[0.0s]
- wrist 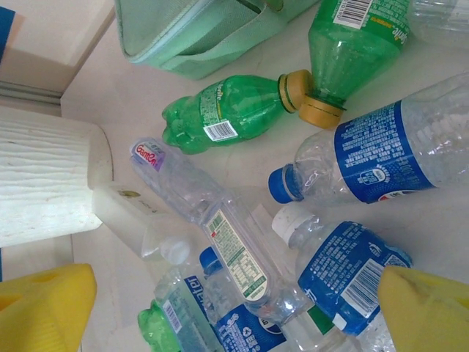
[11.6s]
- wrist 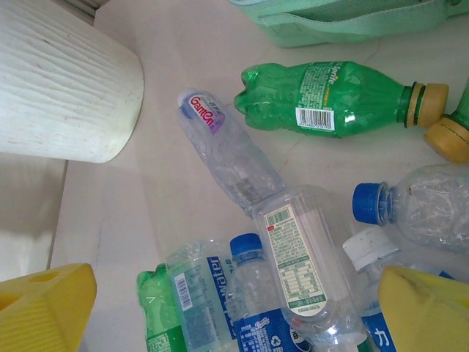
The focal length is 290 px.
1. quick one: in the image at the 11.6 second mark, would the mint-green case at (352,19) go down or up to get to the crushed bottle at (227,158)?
down
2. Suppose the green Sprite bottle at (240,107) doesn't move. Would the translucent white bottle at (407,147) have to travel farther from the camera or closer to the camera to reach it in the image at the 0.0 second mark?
farther
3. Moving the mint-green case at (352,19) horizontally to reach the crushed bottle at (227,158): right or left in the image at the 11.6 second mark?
left
